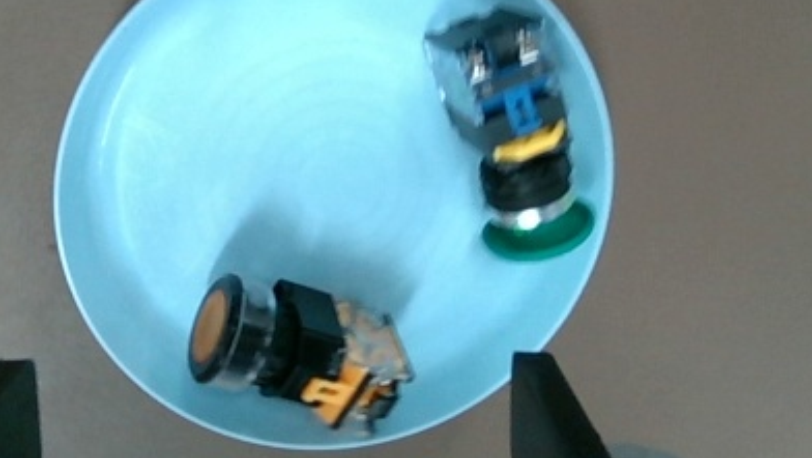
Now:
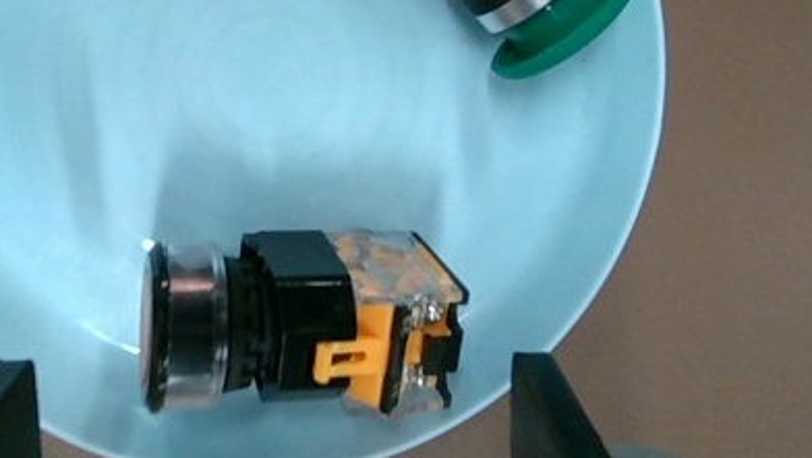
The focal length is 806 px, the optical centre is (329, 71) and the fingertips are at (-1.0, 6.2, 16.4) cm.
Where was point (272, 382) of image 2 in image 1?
[275, 389]
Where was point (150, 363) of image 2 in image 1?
[212, 354]
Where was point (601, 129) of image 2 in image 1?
[529, 295]
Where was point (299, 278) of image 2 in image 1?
[316, 332]
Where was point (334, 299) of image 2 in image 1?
[332, 353]
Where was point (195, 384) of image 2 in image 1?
[236, 375]
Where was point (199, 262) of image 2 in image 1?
[261, 301]
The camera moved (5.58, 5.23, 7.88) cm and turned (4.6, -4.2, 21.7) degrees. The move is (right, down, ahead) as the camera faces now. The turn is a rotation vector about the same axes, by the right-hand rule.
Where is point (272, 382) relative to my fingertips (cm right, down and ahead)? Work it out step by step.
In image 1: (275, 389)
Lens distortion: small
Corrected for the turn = (275, 389) rotated by (-4.6, 4.2, -21.7) degrees = (470, 452)
Shift in x = 470 - 272 = 198 px
Pixels from centre = 470 - 329 = 141 px
Depth = (focal length × move right - pixels from centre × move ahead) / shift = (806 × 5.58 - 141 × 7.88) / 198 = (4497.48 - 1111.08) / 198 = 3386.4 / 198 = 17.1 cm
Right of the camera = (x - centre x) × depth / focal length = (272 - 329) × 17.1 / 806 = -1.2 cm
Down from the camera = (y - centre y) × depth / focal length = (382 - 71) × 17.1 / 806 = 6.6 cm
Offset = (right, down, depth) - fingertips = (-1.2, 6.6, 17.1) - (-1.0, 6.2, 16.4) = (-0.2, 0.4, 0.7) cm
Between the fingers? maybe
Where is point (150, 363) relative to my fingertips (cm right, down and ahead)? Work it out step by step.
In image 1: (212, 354)
Lens distortion: small
Corrected for the turn = (212, 354) rotated by (-4.6, 4.2, -21.7) degrees = (396, 440)
Shift in x = 396 - 150 = 246 px
Pixels from centre = 396 - 329 = 67 px
Depth = (focal length × move right - pixels from centre × move ahead) / shift = (806 × 5.58 - 67 × 7.88) / 246 = (4497.48 - 527.96) / 246 = 3969.52 / 246 = 16.1 cm
Right of the camera = (x - centre x) × depth / focal length = (150 - 329) × 16.1 / 806 = -3.6 cm
Down from the camera = (y - centre y) × depth / focal length = (363 - 71) × 16.1 / 806 = 5.8 cm
Offset = (right, down, depth) - fingertips = (-3.6, 5.8, 16.1) - (-1.0, 6.2, 16.4) = (-2.6, -0.4, -0.3) cm
Between the fingers? maybe
